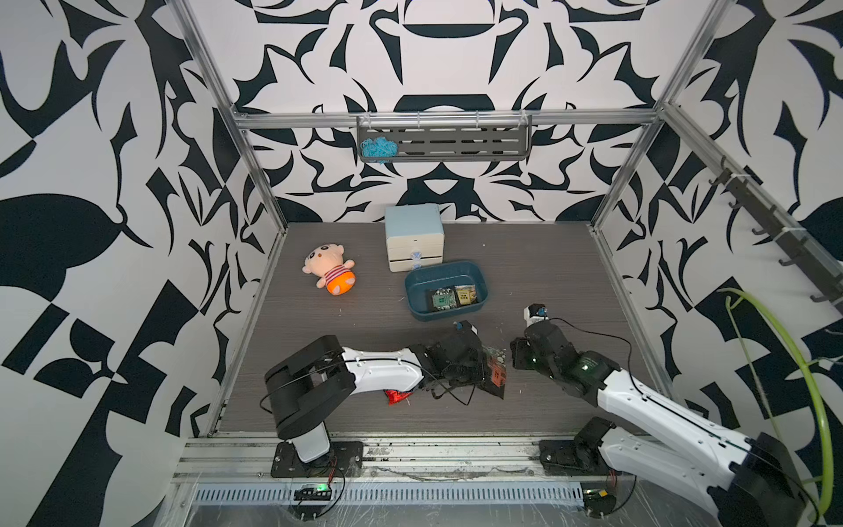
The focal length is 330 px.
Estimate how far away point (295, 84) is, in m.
0.88
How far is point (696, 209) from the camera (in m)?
0.82
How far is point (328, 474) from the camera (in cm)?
73.1
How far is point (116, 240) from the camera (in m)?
0.60
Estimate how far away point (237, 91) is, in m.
0.90
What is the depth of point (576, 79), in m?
0.88
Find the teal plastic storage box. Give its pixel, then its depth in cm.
(452, 287), 104.2 cm
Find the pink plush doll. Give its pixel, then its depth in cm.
(327, 262), 102.0 cm
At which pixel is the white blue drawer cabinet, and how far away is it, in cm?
(415, 233), 98.6 cm
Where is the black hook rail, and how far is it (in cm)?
(751, 196), 65.2 cm
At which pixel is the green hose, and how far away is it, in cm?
(725, 292), 73.5 cm
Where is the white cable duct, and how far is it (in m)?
(217, 495), 0.714 m
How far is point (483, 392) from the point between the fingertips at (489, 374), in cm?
5.7
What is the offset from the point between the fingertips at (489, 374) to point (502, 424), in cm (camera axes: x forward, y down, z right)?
-2.7, 11.2, 2.8
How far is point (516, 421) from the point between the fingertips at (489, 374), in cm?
12.7
